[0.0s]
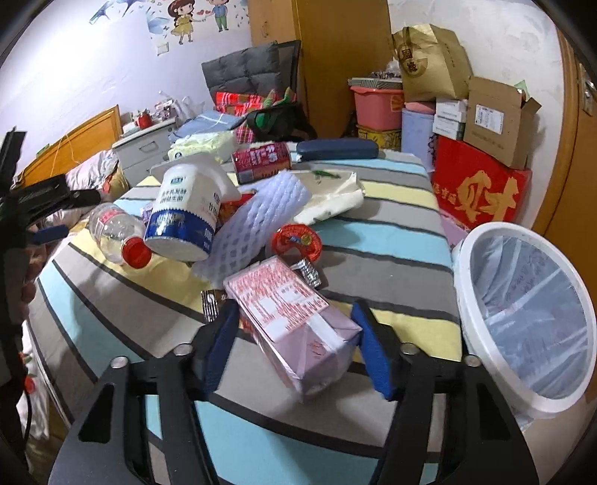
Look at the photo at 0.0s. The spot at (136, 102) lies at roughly 1063 millimetres from the camera.
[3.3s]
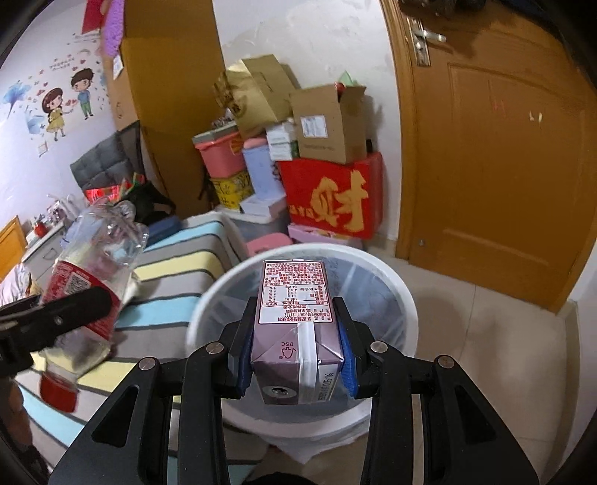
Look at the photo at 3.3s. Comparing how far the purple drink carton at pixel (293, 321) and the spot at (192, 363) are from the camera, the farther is the purple drink carton at pixel (293, 321).
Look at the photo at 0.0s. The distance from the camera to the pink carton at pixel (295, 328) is 96 millimetres.
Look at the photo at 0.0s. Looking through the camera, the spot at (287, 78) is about 716 millimetres away.
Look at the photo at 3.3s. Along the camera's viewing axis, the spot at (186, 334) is 226 millimetres out.
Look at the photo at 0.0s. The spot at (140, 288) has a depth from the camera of 190 millimetres.
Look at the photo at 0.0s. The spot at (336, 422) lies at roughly 99 millimetres from the camera.
